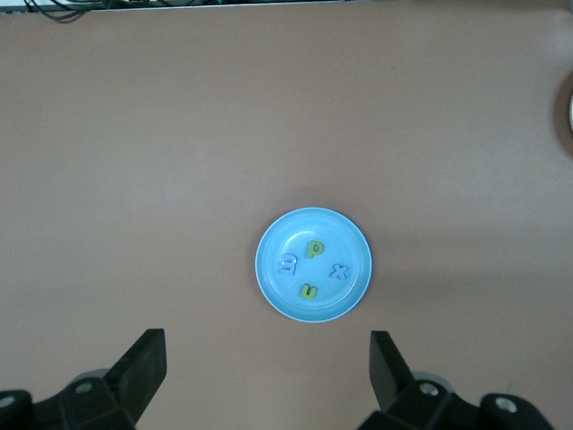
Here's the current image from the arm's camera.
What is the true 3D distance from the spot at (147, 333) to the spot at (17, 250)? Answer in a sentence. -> The distance is about 67.9 cm.
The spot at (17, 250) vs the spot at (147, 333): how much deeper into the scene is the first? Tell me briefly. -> 50.5 cm, approximately.
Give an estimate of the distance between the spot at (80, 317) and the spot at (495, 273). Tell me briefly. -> About 76.5 cm apart.
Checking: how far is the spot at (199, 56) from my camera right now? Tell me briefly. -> 62.1 cm, roughly.
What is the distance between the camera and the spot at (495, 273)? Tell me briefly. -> 60.9 cm or so.
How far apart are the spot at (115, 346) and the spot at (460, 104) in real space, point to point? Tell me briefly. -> About 76.7 cm apart.
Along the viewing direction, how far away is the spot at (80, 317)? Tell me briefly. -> Maybe 64.8 cm.
